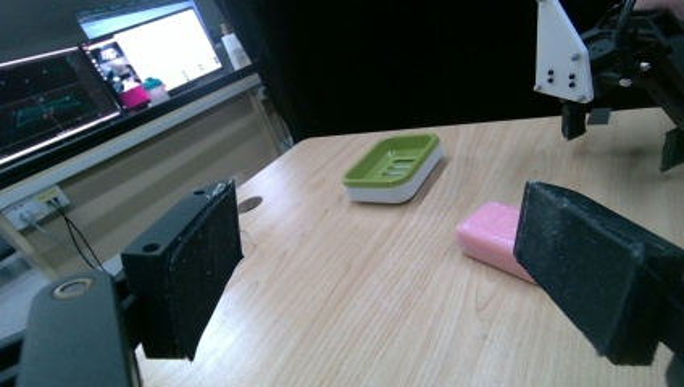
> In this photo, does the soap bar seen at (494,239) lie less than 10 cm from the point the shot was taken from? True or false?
False.
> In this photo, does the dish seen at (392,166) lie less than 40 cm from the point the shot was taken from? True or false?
False.
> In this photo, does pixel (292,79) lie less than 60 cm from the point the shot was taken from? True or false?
False.
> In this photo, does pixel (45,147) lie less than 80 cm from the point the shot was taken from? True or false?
False.
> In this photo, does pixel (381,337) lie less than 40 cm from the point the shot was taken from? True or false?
True.
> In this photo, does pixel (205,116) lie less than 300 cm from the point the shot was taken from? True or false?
True.
